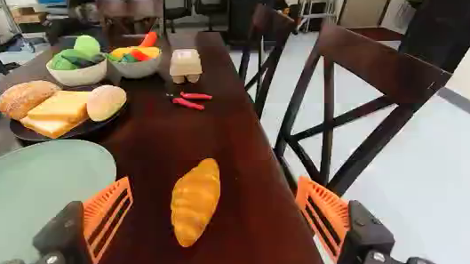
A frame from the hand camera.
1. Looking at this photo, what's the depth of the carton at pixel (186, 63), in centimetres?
Estimated at 59.8 cm.
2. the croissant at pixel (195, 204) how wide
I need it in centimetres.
Something like 6.3 cm.
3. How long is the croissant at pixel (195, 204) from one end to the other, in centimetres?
Looks like 10.6 cm.
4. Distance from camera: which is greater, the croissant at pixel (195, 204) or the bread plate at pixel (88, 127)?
The bread plate, I'd say.
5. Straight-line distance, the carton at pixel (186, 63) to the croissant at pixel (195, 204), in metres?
0.447 m
